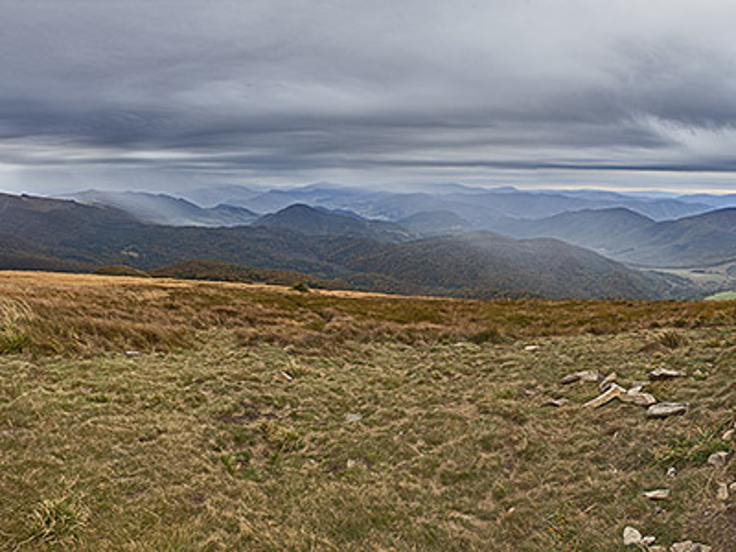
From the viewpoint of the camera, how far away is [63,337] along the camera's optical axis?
13.4m

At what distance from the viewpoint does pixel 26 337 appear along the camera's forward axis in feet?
40.1

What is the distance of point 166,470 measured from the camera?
7.31 metres

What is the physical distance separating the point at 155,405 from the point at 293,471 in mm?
3623

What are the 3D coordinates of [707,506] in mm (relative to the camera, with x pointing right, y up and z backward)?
(3263, -2252, -5355)

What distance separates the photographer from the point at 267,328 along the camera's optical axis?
20383mm

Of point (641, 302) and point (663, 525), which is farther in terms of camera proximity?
point (641, 302)

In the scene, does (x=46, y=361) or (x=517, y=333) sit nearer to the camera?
(x=46, y=361)

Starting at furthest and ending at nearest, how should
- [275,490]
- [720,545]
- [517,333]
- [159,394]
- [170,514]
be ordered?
[517,333] → [159,394] → [275,490] → [170,514] → [720,545]

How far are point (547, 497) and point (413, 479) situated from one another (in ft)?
6.33

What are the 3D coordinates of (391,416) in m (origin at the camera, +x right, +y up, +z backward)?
(0.44, -2.94, -10.69)

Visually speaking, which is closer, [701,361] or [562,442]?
[562,442]

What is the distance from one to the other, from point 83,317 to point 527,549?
49.8ft

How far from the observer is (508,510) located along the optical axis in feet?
22.3

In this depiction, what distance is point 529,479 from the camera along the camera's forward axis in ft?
24.2

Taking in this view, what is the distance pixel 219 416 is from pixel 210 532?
414cm

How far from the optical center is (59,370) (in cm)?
1097

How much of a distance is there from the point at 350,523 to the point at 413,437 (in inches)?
118

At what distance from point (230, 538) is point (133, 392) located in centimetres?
550

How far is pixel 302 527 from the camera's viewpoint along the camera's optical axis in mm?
6465

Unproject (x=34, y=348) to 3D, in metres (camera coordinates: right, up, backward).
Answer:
(-8.54, -1.87, -12.03)

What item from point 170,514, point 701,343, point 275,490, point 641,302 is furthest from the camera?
point 641,302

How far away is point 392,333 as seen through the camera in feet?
69.8
